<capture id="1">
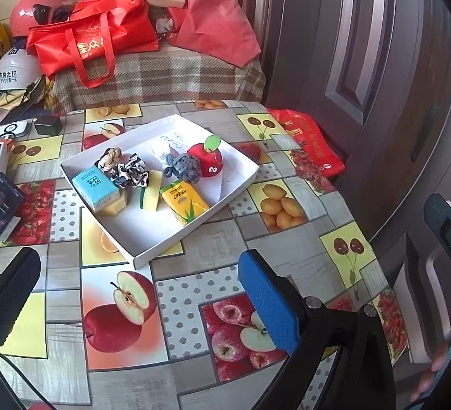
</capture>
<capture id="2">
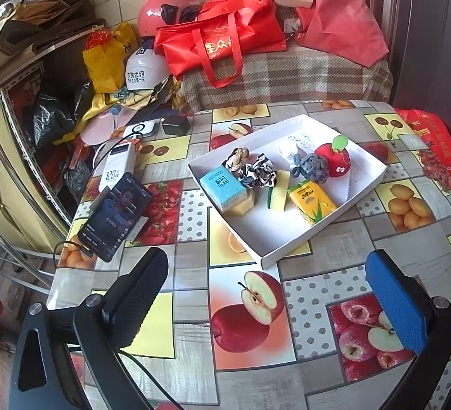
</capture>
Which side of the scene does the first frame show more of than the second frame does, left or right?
Right

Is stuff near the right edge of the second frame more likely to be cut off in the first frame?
No

